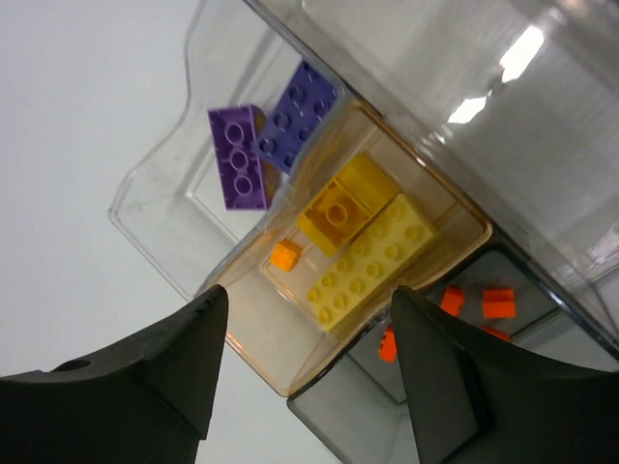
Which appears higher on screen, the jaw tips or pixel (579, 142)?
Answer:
Pixel (579, 142).
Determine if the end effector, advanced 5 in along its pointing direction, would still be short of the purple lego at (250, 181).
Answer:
No.
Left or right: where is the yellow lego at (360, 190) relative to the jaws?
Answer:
Right.
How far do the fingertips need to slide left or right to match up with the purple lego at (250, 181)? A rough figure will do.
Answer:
Left 4 cm.
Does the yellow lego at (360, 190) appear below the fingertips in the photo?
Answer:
No.
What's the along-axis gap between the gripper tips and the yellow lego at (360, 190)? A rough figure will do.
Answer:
8 cm.
